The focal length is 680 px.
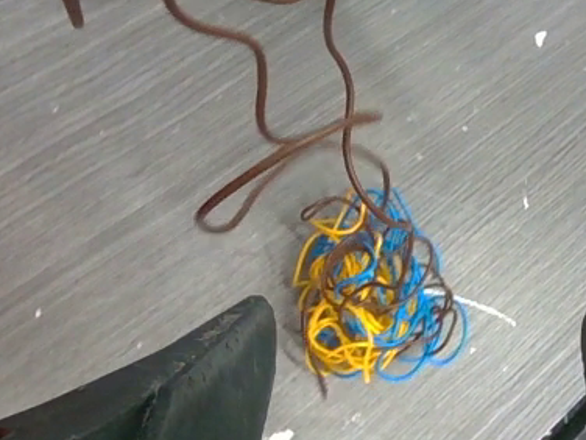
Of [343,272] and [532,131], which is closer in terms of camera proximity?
[343,272]

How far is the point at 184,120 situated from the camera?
1.172 feet

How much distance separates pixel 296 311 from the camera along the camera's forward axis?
1.161ft

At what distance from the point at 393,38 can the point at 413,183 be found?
8.5 centimetres

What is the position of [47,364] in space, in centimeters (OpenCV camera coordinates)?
(-10.8, 6.5, 33.2)

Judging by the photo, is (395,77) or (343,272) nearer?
(343,272)

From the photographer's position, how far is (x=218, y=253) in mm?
352

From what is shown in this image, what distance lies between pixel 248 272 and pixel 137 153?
3.09 inches

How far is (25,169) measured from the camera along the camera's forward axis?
34.1cm

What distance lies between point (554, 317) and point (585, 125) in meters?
0.124

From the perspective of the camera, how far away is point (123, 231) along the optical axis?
1.132 feet

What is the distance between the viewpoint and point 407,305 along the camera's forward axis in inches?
13.78

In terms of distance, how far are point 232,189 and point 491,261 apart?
15.1 cm

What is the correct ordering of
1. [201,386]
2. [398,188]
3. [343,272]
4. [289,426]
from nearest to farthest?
[201,386]
[343,272]
[289,426]
[398,188]

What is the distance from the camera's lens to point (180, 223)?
13.79 inches

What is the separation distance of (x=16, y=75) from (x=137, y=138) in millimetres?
59

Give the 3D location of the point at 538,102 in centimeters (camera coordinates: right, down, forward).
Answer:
(15.1, -7.3, 39.8)

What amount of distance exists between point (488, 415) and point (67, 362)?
8.55 inches

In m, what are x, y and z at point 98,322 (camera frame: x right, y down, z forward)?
(-0.088, 0.048, 0.338)

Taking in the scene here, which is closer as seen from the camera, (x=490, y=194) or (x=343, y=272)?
(x=343, y=272)

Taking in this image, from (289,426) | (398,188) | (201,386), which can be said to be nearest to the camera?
(201,386)

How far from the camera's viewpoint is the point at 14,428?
0.278 feet

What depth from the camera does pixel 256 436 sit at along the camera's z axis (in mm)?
137
